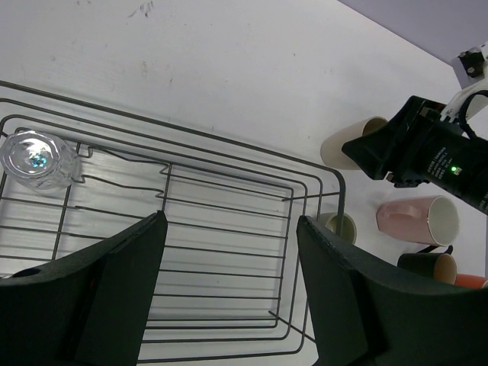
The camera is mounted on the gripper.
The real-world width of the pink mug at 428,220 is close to 7.5 centimeters.
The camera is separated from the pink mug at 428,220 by 46.0 centimeters.
